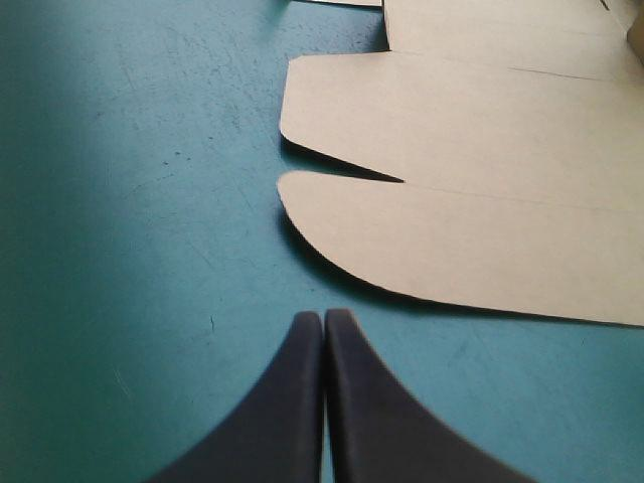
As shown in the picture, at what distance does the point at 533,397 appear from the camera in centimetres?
27.9

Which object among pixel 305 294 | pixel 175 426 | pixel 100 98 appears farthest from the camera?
pixel 100 98

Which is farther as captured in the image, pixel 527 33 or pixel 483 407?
pixel 527 33

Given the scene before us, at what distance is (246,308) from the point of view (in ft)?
0.987

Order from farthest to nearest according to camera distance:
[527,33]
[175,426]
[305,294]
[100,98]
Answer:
[527,33]
[100,98]
[305,294]
[175,426]

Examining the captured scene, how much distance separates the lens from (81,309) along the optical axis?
29.1 cm

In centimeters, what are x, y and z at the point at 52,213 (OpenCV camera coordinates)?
(-17.7, -0.2, 33.5)

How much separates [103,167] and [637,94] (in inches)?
19.22

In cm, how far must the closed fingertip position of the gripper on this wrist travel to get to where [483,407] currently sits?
19.1

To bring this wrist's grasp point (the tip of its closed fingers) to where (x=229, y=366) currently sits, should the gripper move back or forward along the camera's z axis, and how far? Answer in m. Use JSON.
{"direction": "forward", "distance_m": 0.156}

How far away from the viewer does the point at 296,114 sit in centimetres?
42.6

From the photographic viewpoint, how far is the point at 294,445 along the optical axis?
0.066m

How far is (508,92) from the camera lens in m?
0.473

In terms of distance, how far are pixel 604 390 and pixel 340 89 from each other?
30.9cm

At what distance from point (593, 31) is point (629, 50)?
0.148 feet

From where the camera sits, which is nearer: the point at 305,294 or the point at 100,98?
the point at 305,294

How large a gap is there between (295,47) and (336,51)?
41 mm

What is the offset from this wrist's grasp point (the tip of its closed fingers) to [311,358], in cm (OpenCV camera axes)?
(-0.3, -0.5, -2.8)

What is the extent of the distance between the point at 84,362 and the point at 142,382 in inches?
1.36

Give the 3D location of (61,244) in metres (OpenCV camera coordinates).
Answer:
(-0.163, 0.017, 0.320)

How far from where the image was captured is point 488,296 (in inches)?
12.61

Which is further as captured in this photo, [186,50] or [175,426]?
[186,50]

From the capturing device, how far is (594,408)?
10.97 inches

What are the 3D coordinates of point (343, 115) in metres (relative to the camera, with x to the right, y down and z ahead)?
(0.022, -0.088, 0.431)

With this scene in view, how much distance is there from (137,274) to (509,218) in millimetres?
261

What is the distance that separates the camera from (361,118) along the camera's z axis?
0.429 m

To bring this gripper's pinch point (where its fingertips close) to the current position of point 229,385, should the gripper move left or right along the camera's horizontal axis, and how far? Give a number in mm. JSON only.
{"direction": "left", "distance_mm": 49}
